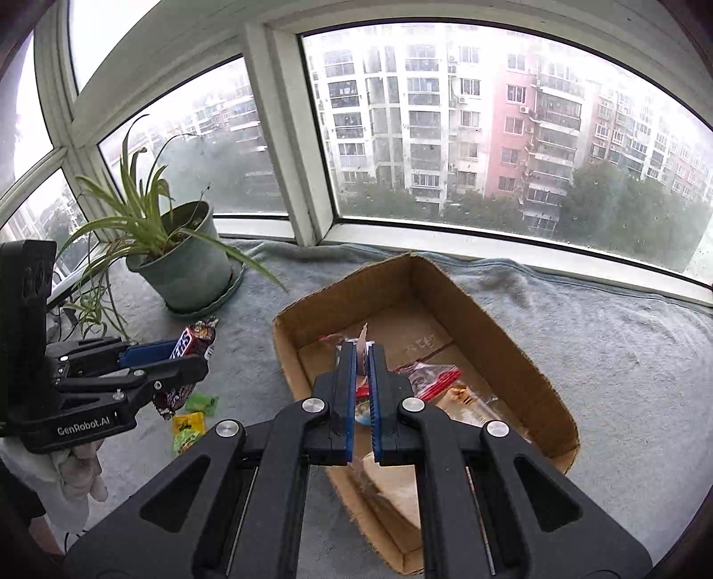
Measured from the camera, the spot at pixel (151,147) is forty-one centimetres away.
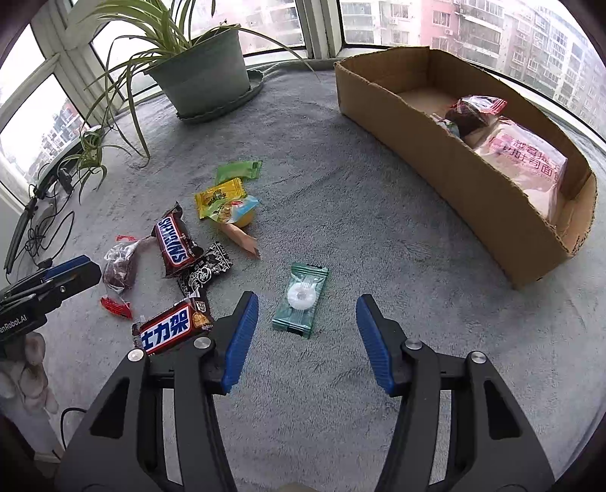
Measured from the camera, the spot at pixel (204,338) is eight centimetres away.
